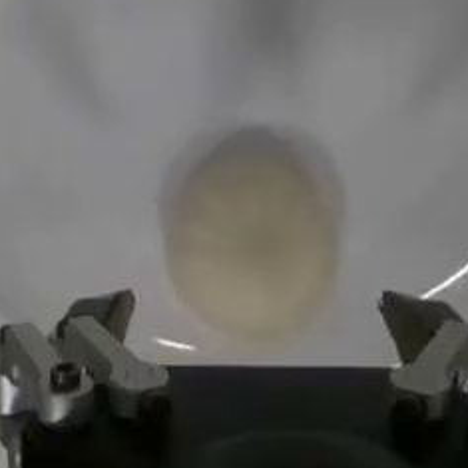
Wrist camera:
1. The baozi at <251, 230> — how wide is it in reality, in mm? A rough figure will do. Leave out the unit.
93
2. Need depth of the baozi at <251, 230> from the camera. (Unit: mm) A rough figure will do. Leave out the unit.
325
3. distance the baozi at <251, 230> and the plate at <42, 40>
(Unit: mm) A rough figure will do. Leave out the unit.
134
